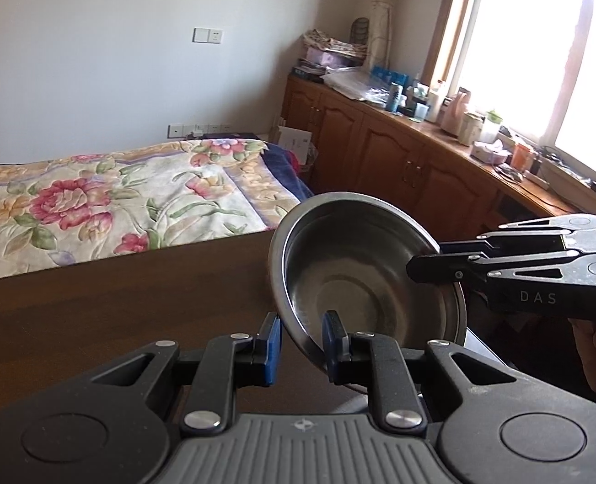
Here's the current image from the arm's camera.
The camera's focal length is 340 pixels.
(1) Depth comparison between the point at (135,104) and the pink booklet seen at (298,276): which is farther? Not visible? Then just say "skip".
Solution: skip
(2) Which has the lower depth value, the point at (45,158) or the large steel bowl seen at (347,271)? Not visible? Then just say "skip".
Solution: large steel bowl seen at (347,271)
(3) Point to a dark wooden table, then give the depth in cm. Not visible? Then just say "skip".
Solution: (96,313), 29 centimetres
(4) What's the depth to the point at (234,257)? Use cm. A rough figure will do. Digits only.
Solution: 40
